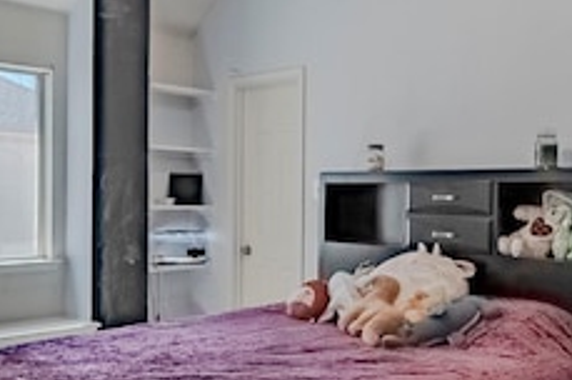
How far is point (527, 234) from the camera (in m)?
3.094
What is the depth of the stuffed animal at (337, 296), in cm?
314.1
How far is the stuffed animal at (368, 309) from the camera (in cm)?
281.2
